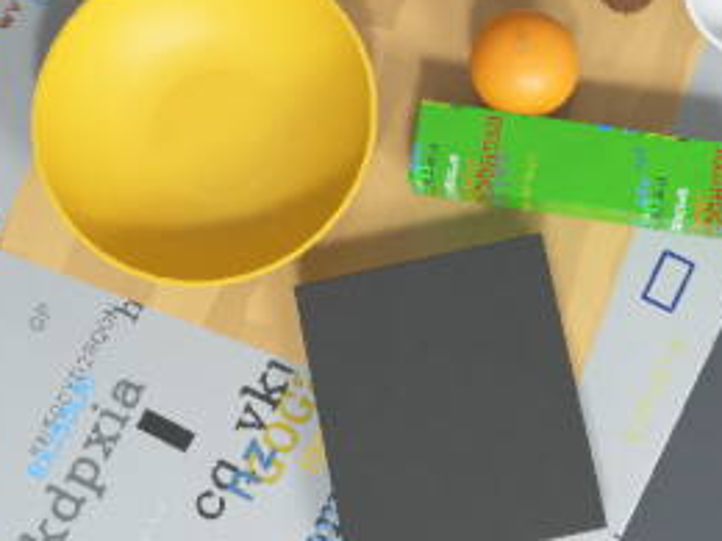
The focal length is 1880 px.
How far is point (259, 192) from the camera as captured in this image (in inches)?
41.45

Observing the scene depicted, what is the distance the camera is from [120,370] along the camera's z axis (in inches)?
41.29

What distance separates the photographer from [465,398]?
0.996m

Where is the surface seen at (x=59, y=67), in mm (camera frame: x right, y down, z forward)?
(-166, -112, 1037)

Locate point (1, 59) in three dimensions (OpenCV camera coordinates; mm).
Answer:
(-207, -122, 1087)

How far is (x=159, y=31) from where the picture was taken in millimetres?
1063

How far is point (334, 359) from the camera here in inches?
39.64

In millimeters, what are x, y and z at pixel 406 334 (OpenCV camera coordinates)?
(24, 34, 1005)

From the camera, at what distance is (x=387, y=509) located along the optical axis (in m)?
0.991

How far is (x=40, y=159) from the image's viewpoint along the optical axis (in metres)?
1.021

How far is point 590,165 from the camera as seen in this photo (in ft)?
3.290

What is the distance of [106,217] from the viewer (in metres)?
1.038
